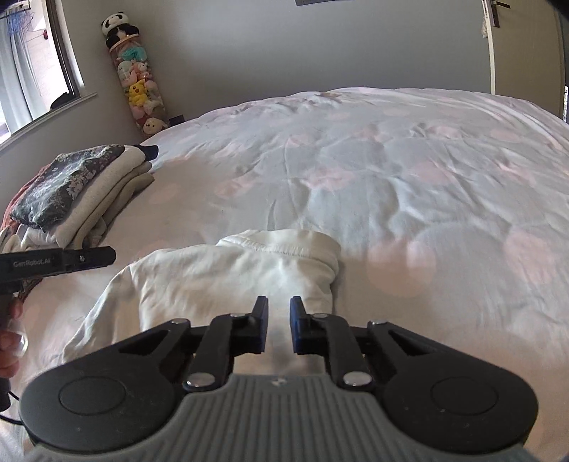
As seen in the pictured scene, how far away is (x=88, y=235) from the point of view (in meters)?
0.369

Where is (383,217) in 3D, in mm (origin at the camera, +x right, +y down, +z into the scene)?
(116, -25, 279)

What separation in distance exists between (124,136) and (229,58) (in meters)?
0.984

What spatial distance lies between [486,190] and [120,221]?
0.584 metres

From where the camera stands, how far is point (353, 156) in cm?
40.6

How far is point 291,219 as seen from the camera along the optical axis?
1.036 ft

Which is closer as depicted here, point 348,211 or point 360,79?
point 348,211

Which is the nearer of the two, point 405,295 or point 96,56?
point 405,295

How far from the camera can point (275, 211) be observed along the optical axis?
0.335 meters

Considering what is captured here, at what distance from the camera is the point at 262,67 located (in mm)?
1496

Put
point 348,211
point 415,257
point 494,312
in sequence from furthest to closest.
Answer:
point 348,211 → point 415,257 → point 494,312

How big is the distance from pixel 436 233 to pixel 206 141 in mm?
616

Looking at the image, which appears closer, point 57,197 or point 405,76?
point 57,197

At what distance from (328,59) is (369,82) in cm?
29.1

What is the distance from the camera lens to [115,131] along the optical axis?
5.282ft

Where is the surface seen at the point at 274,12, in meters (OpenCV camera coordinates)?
(-0.029, -1.431, 1.226)

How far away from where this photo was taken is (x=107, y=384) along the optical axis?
0.046 meters

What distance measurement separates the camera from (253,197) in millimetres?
373

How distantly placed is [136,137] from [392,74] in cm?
192.1

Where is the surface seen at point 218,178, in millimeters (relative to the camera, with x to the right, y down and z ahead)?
(-106, -106, 451)

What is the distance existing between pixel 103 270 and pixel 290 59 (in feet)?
5.421

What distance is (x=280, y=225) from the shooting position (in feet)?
1.028

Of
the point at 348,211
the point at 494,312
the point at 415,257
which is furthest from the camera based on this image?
the point at 348,211
